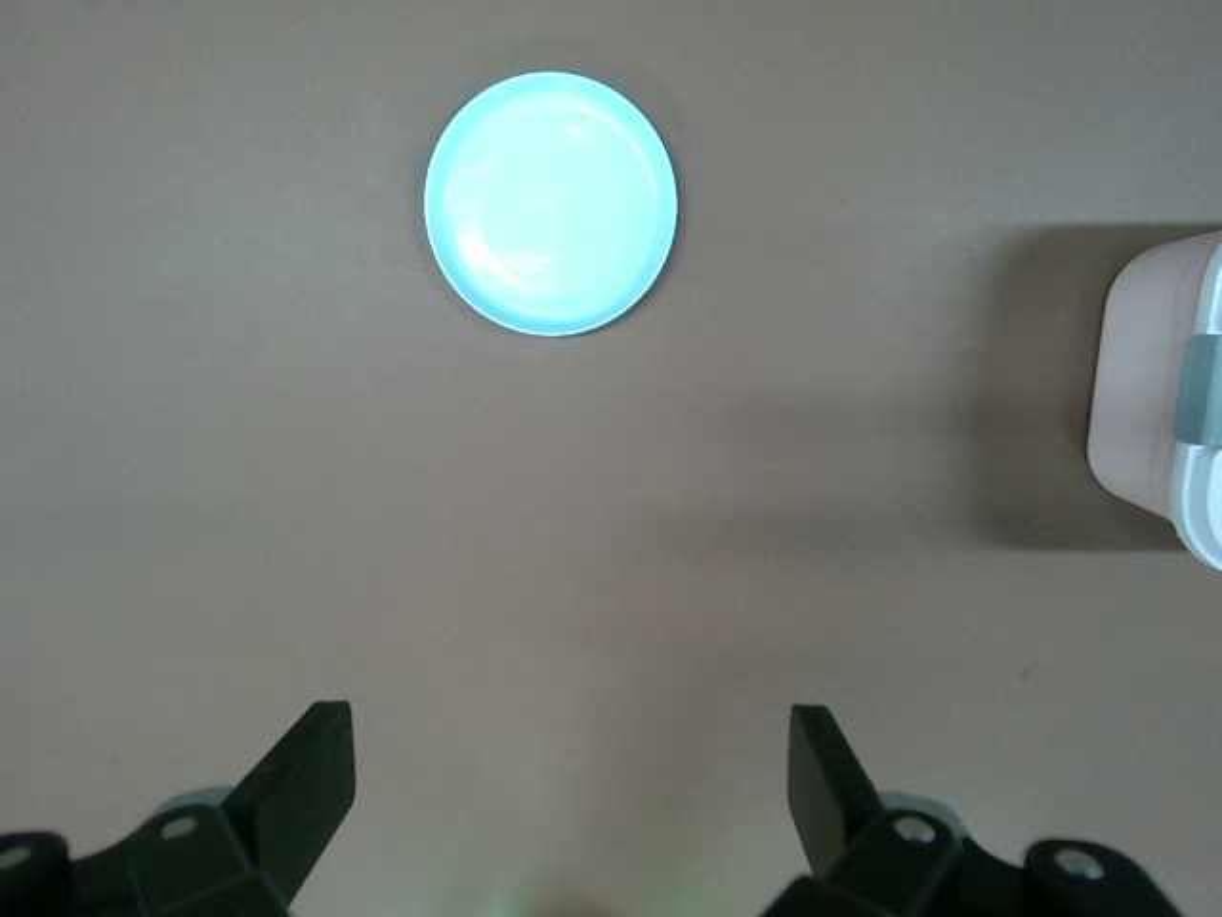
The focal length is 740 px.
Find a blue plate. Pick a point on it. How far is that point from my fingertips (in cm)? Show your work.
Where the fingertips would meet: pixel (570, 746), depth ≈ 16.4 cm
Blue plate: pixel (550, 203), depth ≈ 55.5 cm
Ahead = object depth - fingertip depth = 55.5 - 16.4 = 39.1 cm
Right of the fingertips ≈ -3.9 cm
Down from the fingertips ≈ -26.0 cm
Straight-line distance = √(ahead² + right² + down²) = √(39.1² + (-3.9)² + (-26.0)²) = 47.1 cm
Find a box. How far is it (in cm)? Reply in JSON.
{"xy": [1169, 402], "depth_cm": 47.4}
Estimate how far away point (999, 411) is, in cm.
58.8
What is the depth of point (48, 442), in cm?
59.7
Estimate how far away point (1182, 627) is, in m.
0.623
